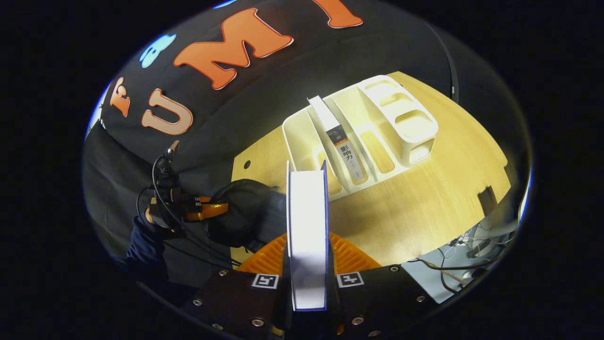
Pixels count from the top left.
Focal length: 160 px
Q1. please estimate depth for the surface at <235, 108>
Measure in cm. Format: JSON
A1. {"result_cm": 57.5}

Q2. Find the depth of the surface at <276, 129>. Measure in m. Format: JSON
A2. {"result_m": 0.784}

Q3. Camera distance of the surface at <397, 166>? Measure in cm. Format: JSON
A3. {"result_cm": 36.5}

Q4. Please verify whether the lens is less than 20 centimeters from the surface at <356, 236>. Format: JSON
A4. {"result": false}

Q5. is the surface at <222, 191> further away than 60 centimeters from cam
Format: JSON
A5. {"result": false}

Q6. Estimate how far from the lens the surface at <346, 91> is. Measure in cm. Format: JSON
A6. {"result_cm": 33.8}

